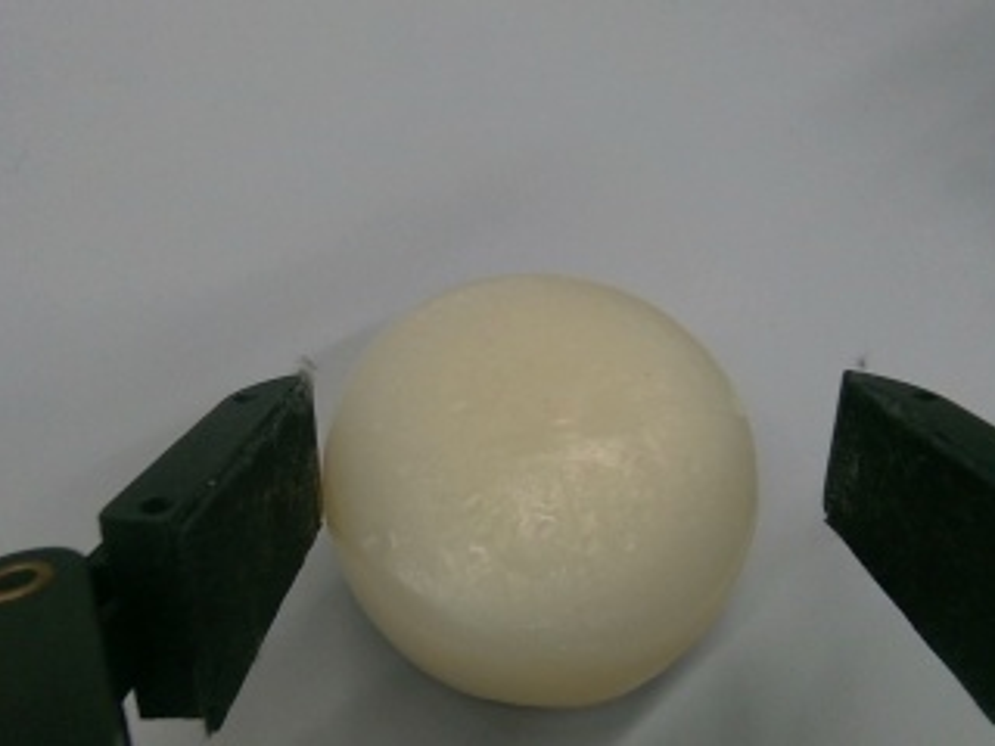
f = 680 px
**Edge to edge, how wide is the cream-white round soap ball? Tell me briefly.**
63 mm wide.

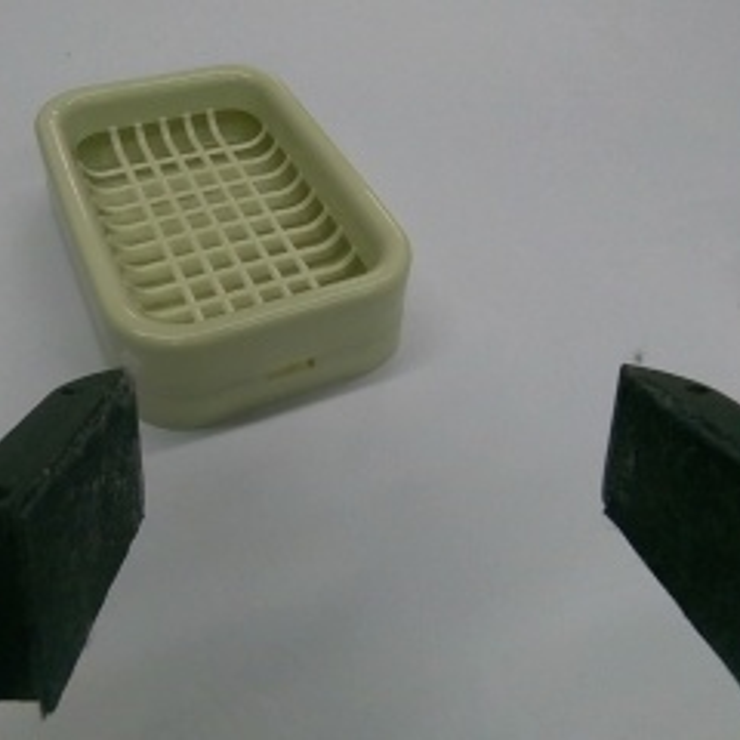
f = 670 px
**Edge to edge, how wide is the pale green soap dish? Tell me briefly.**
84 mm wide.

